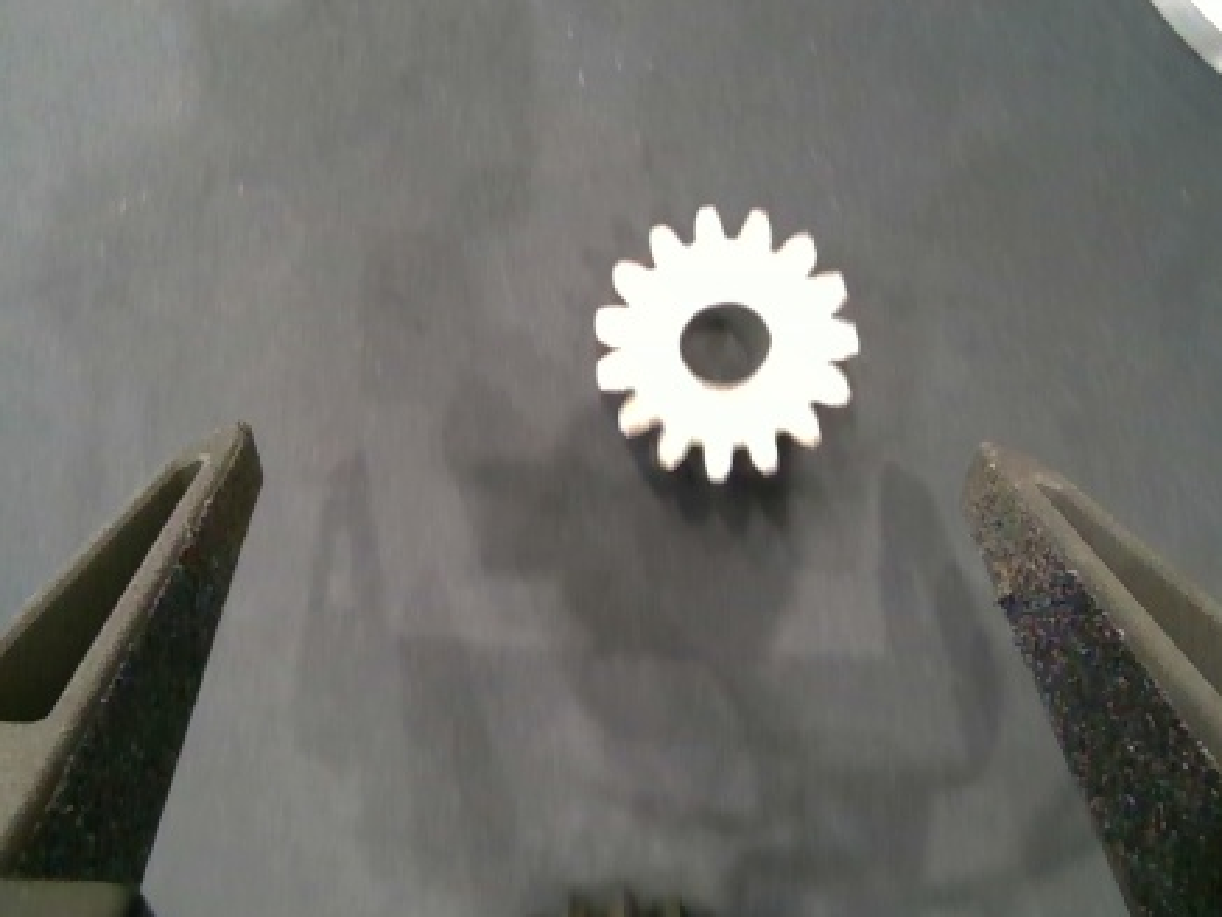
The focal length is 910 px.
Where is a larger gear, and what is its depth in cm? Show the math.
Position in the image: (725, 269)
Edge pixels: (648, 266), (820, 438)
Apparent size = √((820 - 648)² + (438 - 266)²) = 243 px
True size ≈ 4.1 cm
Depth = focal length × true size / apparent size = 910 × 4.1 / 243 = 15.4 cm
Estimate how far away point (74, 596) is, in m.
0.090
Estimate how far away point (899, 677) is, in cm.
17.3
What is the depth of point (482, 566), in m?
0.176
